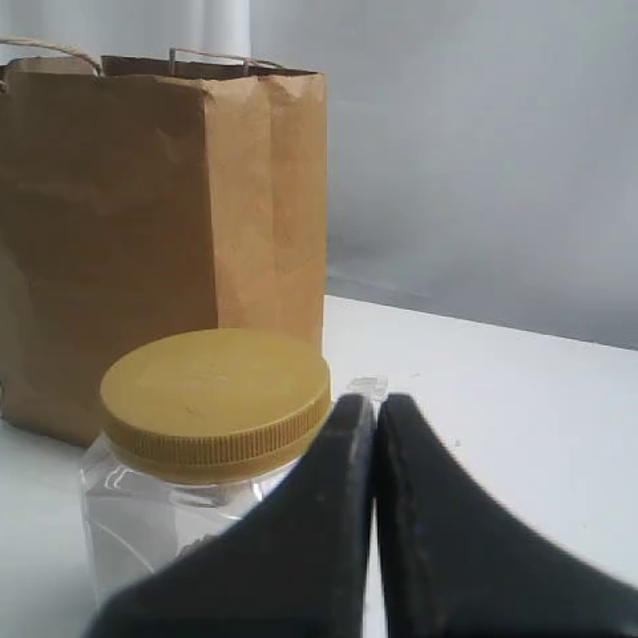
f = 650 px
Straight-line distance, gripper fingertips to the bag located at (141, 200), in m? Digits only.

0.307

